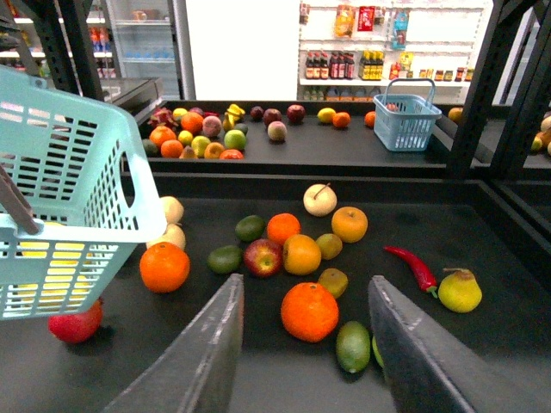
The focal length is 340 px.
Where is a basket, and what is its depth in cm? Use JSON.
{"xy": [77, 172], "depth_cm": 54.6}
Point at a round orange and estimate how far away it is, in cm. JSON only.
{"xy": [310, 312], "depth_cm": 56.3}
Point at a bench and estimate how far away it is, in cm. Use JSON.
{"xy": [500, 259], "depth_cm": 78.2}
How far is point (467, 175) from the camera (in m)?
1.070
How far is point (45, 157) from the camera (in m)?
0.504
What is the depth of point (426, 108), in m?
1.378
